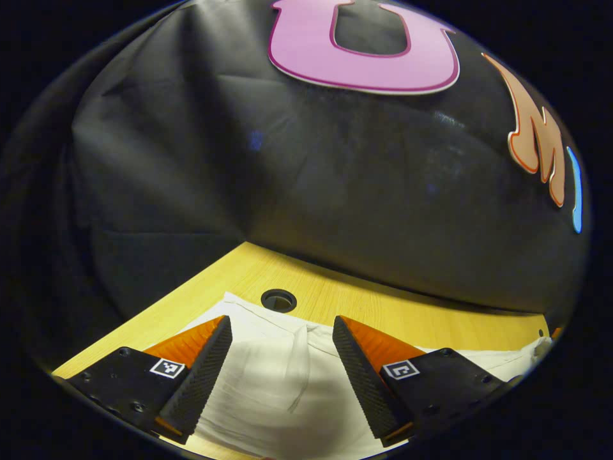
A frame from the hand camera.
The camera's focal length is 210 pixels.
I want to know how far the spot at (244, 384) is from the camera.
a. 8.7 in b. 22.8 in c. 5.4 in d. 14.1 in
c
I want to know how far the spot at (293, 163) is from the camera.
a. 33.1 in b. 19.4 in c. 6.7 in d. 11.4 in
d
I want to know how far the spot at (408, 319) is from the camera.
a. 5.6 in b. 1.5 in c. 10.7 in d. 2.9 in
c
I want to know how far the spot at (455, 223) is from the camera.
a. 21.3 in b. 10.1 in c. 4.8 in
b
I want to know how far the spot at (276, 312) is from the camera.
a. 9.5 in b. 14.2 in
a
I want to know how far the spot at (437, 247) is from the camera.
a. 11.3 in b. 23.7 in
a
